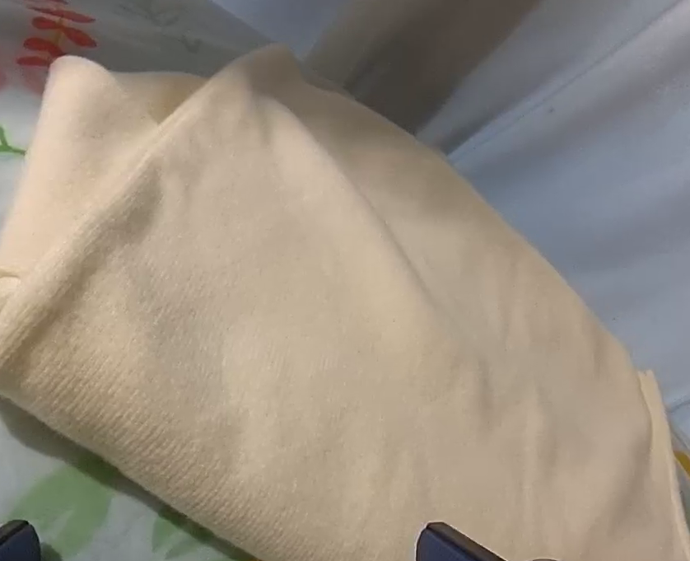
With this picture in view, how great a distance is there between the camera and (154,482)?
0.494 ft

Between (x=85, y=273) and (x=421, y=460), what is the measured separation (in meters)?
0.131

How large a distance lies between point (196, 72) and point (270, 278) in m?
0.144

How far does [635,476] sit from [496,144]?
24.9cm

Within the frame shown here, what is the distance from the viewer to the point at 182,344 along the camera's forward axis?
172mm

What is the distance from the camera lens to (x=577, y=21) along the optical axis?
37.7 centimetres

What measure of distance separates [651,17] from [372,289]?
29.5cm

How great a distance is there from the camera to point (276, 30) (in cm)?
42.0

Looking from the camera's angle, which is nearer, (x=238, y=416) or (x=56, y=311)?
(x=56, y=311)

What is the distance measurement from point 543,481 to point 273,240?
160 mm

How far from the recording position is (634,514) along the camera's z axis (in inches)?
11.94

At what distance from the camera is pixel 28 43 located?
0.813 ft

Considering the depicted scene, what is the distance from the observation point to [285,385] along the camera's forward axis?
19.2 centimetres

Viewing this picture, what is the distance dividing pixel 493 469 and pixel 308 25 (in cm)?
31.9

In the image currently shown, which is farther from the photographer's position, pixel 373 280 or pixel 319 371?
pixel 373 280

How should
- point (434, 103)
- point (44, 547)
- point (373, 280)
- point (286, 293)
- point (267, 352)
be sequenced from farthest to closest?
point (434, 103), point (373, 280), point (286, 293), point (267, 352), point (44, 547)

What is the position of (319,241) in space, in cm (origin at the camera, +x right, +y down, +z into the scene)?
(-1.0, -1.6, 25.3)

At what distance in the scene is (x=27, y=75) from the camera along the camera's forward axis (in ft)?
0.773

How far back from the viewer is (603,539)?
263mm

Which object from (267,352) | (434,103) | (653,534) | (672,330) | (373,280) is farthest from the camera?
(672,330)

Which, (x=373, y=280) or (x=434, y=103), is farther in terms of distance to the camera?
(x=434, y=103)

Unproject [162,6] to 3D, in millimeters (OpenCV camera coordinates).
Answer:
(-101, -170, 338)

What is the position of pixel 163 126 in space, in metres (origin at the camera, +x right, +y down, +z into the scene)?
(-0.069, -0.063, 0.233)
